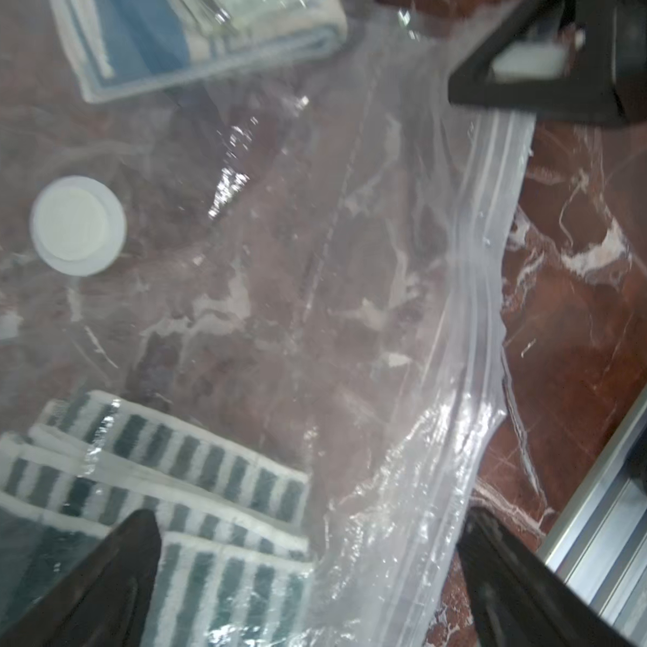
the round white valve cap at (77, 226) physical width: 6.0 cm
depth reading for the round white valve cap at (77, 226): 23.7 cm
